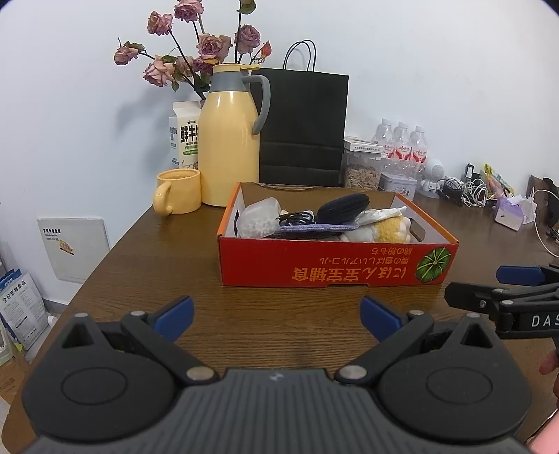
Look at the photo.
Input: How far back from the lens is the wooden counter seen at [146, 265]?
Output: 34.9 cm
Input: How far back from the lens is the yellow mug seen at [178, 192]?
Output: 49.6 cm
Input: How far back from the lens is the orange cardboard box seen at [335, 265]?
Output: 30.6 cm
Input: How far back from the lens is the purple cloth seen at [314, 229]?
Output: 32.0 cm
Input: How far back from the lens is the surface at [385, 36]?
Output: 59.4 cm
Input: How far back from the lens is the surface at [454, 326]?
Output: 7.9 cm
